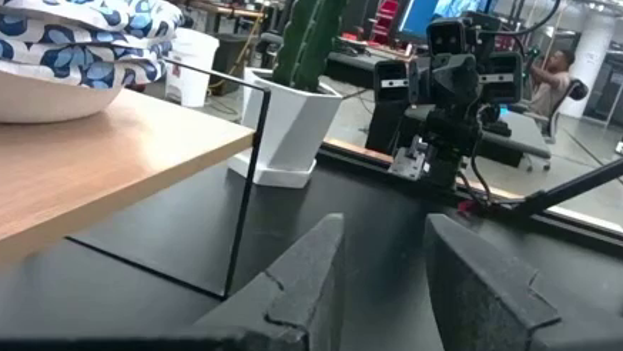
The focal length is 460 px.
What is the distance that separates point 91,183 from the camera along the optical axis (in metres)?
0.214

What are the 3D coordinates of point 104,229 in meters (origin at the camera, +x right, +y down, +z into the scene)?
(-0.196, 0.050, 0.457)

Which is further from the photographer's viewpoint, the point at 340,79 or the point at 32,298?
the point at 340,79

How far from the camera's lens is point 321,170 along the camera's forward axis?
2.448ft

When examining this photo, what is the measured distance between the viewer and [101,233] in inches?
17.74

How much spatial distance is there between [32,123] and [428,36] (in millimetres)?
473

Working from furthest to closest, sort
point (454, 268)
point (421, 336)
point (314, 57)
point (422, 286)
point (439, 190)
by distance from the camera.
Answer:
point (439, 190), point (314, 57), point (422, 286), point (421, 336), point (454, 268)

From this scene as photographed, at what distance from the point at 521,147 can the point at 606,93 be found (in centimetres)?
417.6

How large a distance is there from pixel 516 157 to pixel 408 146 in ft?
1.205

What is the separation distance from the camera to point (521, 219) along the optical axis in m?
0.724

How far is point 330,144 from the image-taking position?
0.846 metres

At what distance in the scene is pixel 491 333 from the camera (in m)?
0.070

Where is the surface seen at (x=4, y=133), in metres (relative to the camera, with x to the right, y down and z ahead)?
(-0.152, -0.021, 0.239)

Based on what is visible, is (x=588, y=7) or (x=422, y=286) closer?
(x=422, y=286)

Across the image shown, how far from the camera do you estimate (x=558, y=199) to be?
27.55 inches

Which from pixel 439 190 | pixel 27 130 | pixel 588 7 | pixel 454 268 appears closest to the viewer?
pixel 454 268

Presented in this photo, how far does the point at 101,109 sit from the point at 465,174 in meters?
0.643

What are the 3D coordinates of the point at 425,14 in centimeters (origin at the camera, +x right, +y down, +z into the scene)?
(26.9, -37.8, 105.4)

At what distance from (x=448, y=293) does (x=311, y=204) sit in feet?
1.720

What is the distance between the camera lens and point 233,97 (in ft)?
15.166

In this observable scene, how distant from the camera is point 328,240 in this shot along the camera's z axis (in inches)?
3.52

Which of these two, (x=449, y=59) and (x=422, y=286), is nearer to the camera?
(x=422, y=286)

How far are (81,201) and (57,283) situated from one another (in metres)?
0.213
